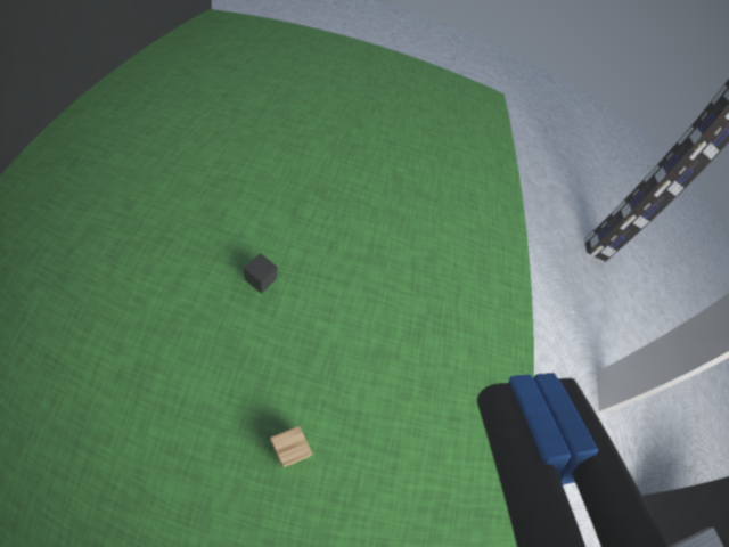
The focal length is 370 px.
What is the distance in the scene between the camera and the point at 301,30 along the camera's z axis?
2.934ft

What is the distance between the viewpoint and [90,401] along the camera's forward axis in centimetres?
32.0

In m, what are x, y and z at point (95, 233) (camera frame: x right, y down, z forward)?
(-0.382, -0.057, 0.427)

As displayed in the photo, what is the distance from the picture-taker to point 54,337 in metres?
0.34

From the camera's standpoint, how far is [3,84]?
1.150 feet

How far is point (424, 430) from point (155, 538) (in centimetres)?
32.8

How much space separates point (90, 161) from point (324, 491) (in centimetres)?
61.1

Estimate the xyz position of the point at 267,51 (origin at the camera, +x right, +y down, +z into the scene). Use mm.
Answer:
(-240, -547, 781)

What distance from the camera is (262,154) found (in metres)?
0.58

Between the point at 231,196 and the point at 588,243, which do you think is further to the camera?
the point at 588,243

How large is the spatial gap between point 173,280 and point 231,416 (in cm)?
18.6

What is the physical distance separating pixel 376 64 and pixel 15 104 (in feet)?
2.73

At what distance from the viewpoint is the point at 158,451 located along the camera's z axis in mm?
319

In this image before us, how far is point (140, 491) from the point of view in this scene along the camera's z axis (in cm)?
29.0

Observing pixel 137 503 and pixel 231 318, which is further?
pixel 231 318

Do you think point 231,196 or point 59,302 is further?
point 231,196

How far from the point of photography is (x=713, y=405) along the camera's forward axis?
156.4 centimetres
